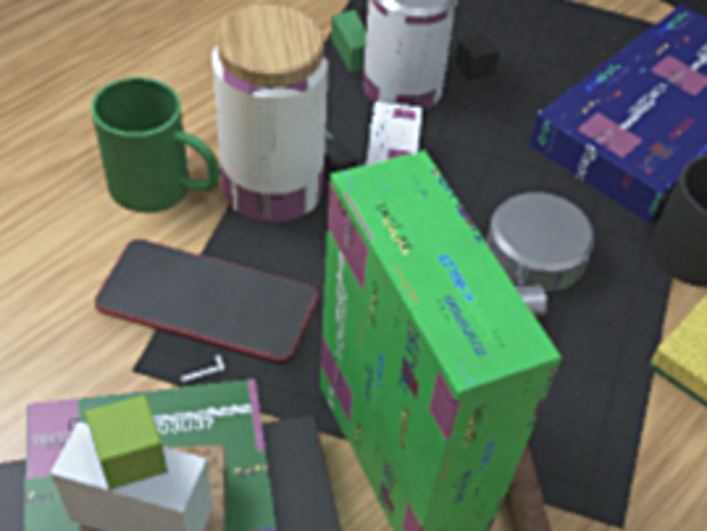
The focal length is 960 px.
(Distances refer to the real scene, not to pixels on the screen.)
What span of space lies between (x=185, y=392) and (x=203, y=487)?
139 millimetres

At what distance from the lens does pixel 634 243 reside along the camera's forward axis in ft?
2.711

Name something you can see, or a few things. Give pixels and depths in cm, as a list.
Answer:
- cube (127, 442): 48.7 cm
- box (661, 109): 88.6 cm

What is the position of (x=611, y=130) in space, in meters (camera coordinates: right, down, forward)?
(0.229, -0.118, 0.863)

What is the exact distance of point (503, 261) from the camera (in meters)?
0.775

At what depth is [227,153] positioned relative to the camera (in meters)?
0.775

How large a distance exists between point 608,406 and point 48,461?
15.92 inches

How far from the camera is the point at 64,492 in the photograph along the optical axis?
20.63 inches

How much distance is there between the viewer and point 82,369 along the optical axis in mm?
710

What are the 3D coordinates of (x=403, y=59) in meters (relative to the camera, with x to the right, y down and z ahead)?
(0.045, -0.177, 0.867)

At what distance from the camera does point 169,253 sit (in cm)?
77.5

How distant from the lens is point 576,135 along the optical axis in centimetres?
85.5

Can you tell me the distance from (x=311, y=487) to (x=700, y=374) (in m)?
0.307

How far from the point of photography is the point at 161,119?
0.824 metres

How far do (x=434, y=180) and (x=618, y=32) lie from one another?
55.5cm
